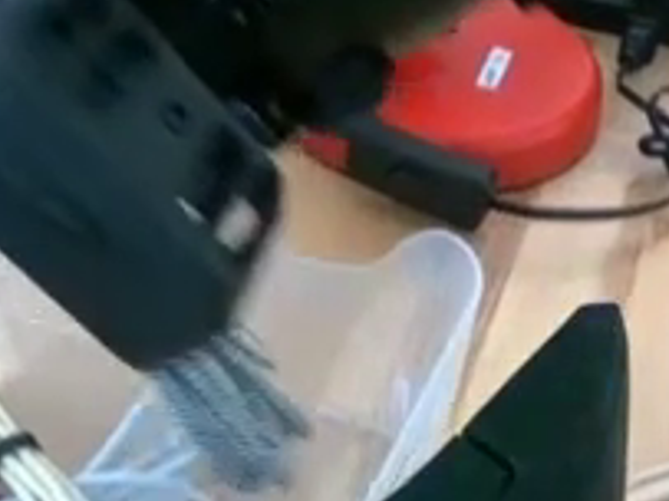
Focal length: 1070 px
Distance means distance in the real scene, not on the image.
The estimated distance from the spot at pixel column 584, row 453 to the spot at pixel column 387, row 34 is 13.9 cm.
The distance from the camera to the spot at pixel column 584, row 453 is 7.0 cm.
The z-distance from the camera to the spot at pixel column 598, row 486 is 6.6 cm.
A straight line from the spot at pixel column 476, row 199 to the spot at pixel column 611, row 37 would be 18.8 cm long.
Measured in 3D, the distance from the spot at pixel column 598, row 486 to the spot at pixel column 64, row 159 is 10.3 cm.
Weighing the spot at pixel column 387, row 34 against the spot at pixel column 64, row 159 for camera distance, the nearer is the spot at pixel column 64, row 159.
